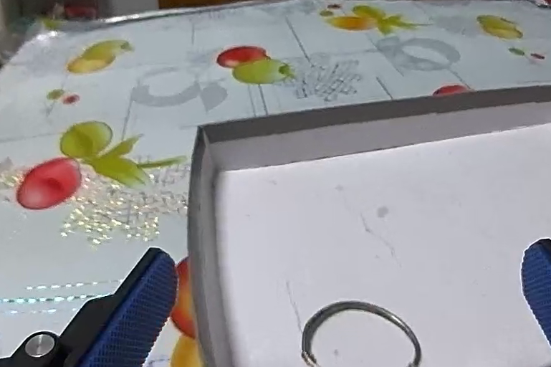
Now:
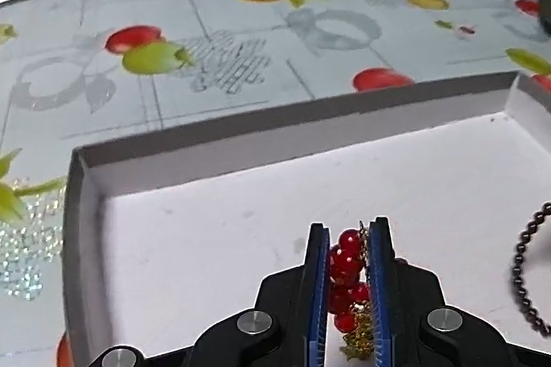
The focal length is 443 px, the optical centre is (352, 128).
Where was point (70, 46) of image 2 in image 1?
[183, 60]
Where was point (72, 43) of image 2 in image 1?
[185, 57]
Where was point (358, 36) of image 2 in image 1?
[440, 60]
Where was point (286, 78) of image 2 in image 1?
[376, 91]
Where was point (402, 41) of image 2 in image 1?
[478, 64]
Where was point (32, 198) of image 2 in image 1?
[154, 170]
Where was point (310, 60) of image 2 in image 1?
[397, 78]
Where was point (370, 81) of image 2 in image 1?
[448, 92]
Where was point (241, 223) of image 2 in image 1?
[335, 194]
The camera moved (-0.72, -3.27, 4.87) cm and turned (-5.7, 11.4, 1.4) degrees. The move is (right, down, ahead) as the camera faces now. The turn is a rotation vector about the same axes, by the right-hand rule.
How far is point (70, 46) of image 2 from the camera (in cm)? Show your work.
Match in image 1: (183, 60)
Lens distortion: too large to triangulate
Depth ≈ 31.8 cm
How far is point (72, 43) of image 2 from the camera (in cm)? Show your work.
Match in image 1: (185, 57)
Lens distortion: too large to triangulate
Depth ≈ 32.2 cm
